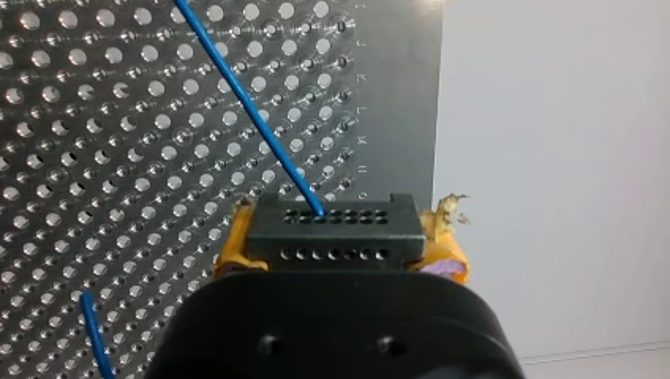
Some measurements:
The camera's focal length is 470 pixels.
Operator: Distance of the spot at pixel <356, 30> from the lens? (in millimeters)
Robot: 288
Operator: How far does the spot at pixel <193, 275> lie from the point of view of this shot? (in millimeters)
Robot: 348
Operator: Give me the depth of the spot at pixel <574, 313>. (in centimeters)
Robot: 59.2
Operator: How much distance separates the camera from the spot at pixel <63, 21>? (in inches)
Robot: 10.6
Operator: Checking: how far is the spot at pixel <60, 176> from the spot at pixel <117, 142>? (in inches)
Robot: 1.7
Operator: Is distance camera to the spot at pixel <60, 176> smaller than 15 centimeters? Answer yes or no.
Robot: No
